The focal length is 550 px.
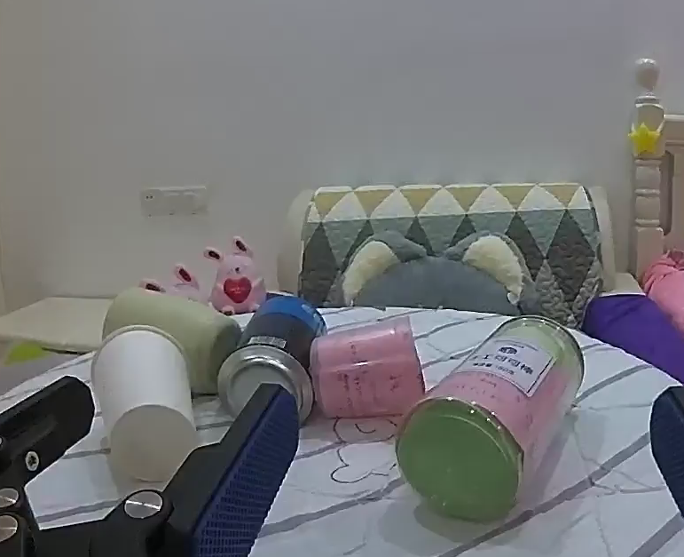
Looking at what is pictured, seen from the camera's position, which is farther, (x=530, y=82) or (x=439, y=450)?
(x=530, y=82)

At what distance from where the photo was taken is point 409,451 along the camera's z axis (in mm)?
246

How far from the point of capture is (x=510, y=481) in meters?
0.220

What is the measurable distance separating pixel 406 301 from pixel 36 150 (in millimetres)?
1485

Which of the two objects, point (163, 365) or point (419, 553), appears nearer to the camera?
point (419, 553)

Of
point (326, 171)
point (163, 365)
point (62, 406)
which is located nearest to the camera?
point (62, 406)

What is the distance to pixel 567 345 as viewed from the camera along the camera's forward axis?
11.98 inches

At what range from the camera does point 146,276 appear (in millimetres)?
1649

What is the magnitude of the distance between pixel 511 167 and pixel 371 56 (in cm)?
44.7

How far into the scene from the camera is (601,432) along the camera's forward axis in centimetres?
29.0

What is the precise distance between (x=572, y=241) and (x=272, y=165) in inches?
31.16

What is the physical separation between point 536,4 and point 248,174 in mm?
861

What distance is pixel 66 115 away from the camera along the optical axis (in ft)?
5.341

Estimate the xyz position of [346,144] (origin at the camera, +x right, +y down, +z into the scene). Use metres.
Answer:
(0.005, -0.335, 1.359)

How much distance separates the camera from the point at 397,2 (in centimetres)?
123.5

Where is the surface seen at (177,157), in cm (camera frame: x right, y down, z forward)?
(-48.8, -33.7, 152.2)

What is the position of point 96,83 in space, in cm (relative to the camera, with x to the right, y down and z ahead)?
(-82.2, -59.2, 156.4)

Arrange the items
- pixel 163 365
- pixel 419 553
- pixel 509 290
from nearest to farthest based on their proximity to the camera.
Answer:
pixel 419 553 < pixel 163 365 < pixel 509 290

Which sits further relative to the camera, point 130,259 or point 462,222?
point 130,259

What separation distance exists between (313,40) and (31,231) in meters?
1.248

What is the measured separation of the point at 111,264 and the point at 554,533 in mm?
1711

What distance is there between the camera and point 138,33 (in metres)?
1.479

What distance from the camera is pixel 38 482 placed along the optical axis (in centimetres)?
28.1
